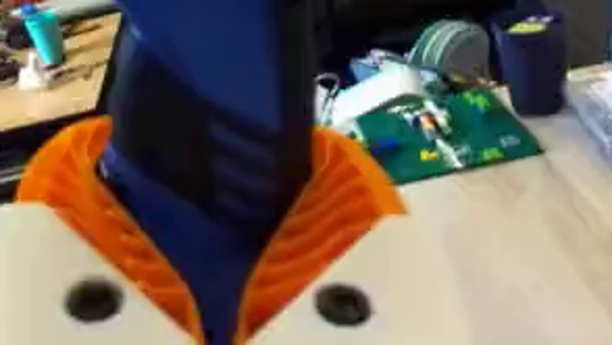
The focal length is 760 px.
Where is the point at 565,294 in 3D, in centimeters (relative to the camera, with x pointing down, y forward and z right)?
(9.1, 62.5, 19.3)

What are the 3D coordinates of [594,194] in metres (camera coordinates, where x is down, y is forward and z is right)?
(0.017, 0.727, 0.253)

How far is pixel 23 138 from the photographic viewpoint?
1.427 m

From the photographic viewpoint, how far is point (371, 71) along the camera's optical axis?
3.698 ft

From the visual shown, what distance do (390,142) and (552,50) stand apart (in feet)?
0.633

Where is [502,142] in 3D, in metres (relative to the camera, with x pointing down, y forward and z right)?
(-0.033, 0.828, 0.201)

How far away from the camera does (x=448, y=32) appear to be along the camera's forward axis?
1.190 m

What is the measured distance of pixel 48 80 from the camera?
157.2 centimetres

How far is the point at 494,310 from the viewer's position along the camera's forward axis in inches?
24.47

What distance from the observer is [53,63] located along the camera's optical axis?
165.0 centimetres

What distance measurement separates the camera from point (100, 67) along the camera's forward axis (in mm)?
1613

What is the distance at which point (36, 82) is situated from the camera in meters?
1.554

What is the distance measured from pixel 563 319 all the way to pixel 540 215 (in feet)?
0.430

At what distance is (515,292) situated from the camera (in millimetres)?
636

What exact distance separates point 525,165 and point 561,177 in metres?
0.038
